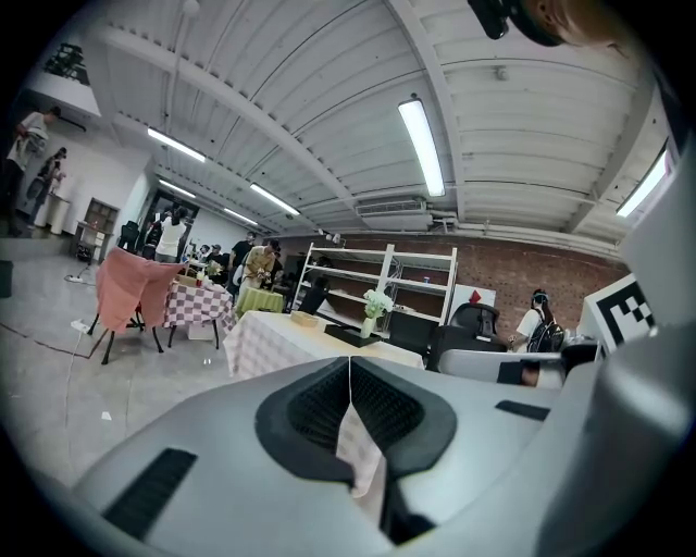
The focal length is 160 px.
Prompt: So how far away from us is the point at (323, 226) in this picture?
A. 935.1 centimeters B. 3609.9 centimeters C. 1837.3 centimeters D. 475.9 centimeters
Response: D

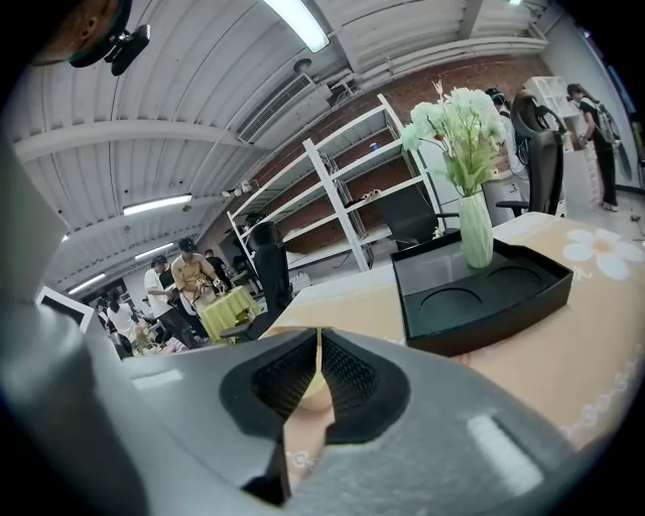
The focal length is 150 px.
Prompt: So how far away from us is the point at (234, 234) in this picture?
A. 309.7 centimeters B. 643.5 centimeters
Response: A

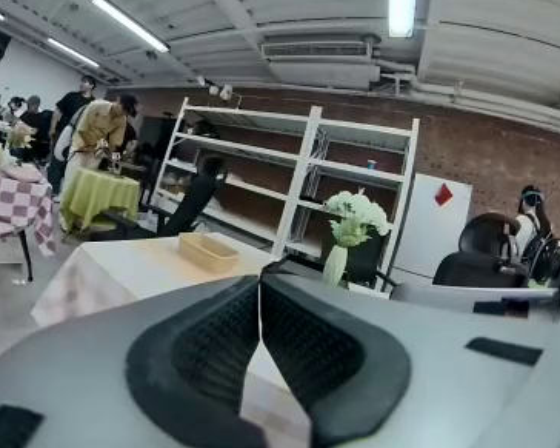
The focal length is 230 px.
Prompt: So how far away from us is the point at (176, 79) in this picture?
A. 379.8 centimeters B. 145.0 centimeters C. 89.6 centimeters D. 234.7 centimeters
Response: A

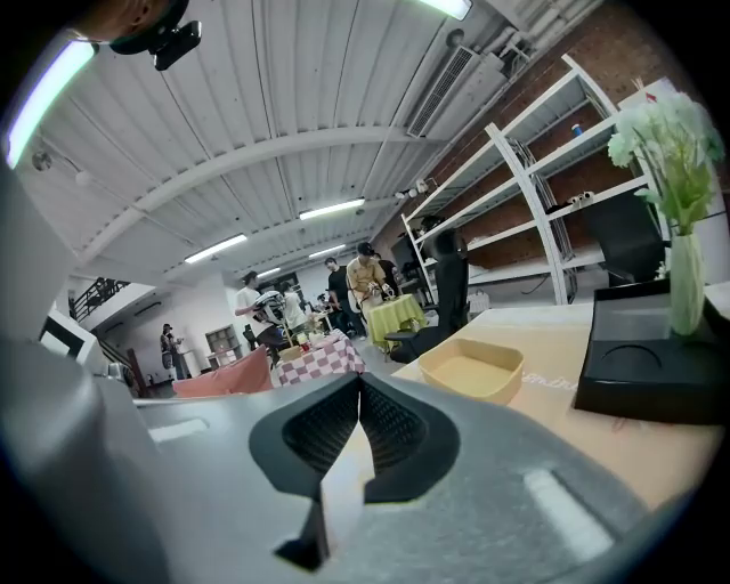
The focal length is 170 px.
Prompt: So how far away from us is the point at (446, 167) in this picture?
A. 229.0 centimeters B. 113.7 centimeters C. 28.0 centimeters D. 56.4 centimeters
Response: A

